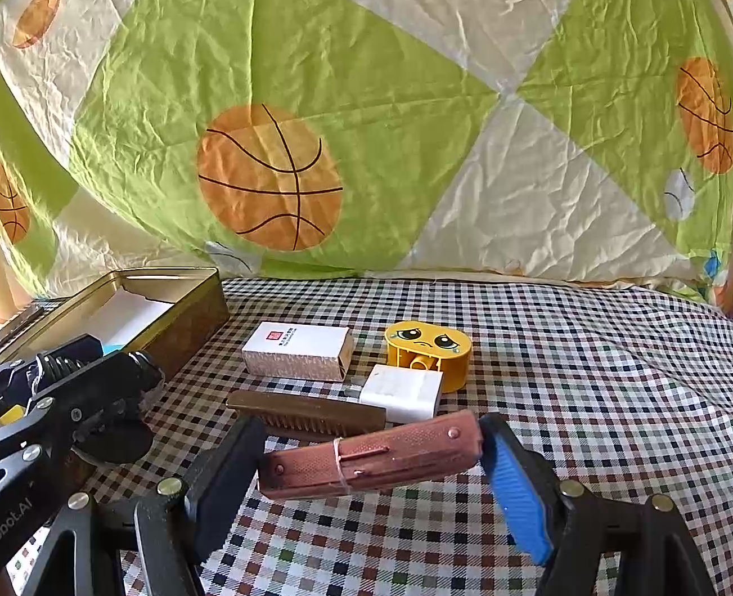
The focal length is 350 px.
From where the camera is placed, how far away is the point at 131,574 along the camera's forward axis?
0.103m

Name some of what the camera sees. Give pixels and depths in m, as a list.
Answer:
- yellow crying-face block (428, 351): 0.226 m
- brown comb (309, 416): 0.190 m
- basketball-print sheet (365, 106): 0.291 m
- white box (297, 351): 0.243 m
- white charger (403, 391): 0.206 m
- copper-brown folding case (371, 461): 0.095 m

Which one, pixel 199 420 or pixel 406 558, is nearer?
pixel 406 558

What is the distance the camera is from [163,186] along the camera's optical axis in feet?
1.082

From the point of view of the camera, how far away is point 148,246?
40.1 centimetres

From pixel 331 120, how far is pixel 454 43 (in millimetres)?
143

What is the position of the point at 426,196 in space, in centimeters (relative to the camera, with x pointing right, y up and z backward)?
(5.9, 10.0, -32.7)

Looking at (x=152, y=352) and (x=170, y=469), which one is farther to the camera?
(x=152, y=352)

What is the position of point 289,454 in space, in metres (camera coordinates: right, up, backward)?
(-0.025, -0.050, -0.101)

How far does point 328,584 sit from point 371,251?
30.3 cm

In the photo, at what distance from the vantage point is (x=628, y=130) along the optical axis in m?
0.265

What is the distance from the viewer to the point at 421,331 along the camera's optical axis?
248 millimetres

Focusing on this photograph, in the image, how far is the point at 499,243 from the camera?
0.347m

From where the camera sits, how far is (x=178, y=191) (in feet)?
1.093

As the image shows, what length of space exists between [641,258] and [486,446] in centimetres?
38.7

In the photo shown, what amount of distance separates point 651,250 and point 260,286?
1.608 ft

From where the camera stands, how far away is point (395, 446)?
0.097 meters

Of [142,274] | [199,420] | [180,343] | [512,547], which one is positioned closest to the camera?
[512,547]
